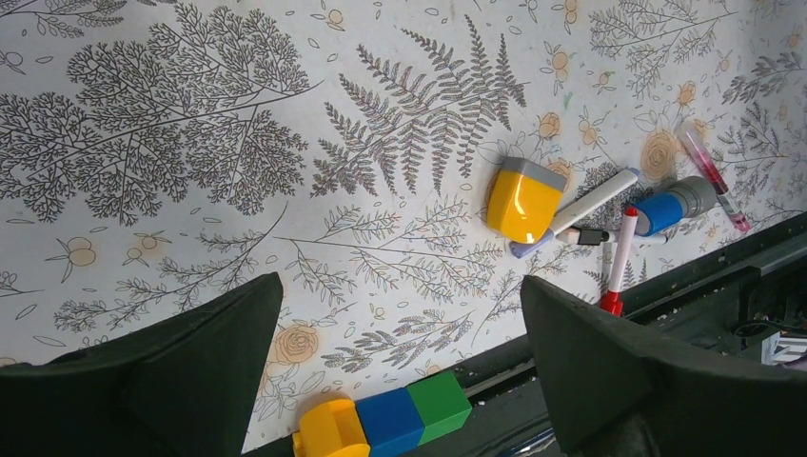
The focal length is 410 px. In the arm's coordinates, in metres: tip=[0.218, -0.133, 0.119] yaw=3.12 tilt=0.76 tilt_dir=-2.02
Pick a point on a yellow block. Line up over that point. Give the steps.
Yellow block: at (328, 437)
Spot straight below the gripper: (335, 231)
Offset right in the picture ≈ -0.013 m
Offset up in the picture ≈ -0.122 m
Picture right, in the arm's axes = (cos(yaw), sin(yaw)) = (cos(3.12), sin(3.12)) = (-1.000, 0.022)
Picture up, in the arm's axes = (-sin(yaw), cos(yaw)) = (-0.022, -1.000)
Move = offset right × picture right + offset up × picture up = -0.013 × (-1.000, 0.022) + (-0.122) × (-0.022, -1.000) = (0.016, 0.122) m
Target = tip + move = (0.218, -0.133) + (0.016, 0.122) = (0.234, -0.011) m
Distance to move = √(0.016² + 0.122²) = 0.123 m
Lined up before the move (within 0.02 m)? 0.123 ≥ 0.02, so no
